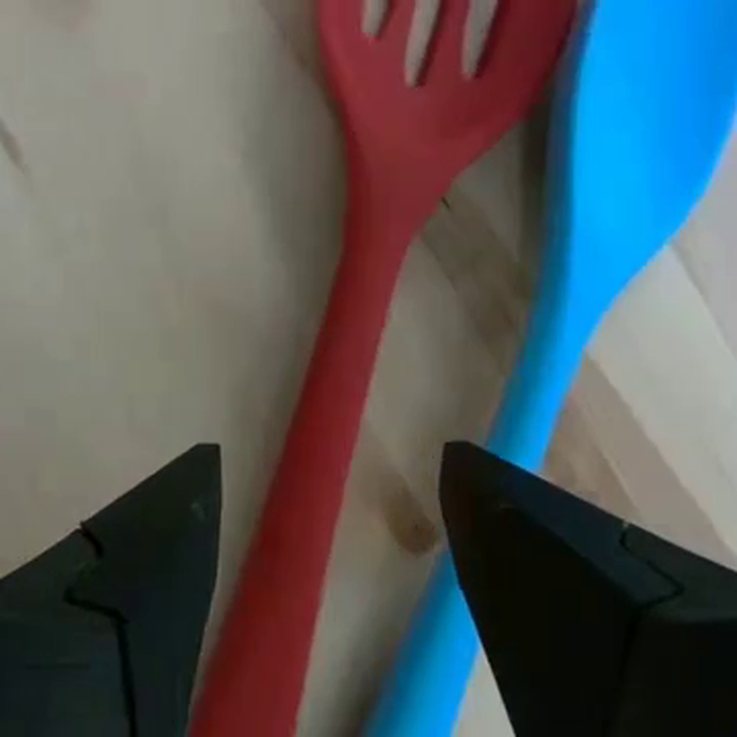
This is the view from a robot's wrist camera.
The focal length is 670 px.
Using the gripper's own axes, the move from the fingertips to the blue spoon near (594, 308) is 0.057 m to the right, 0.017 m up and 0.045 m forward.
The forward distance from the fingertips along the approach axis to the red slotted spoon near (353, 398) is 0.035 m.
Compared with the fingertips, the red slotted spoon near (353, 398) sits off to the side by 0.004 m to the right.
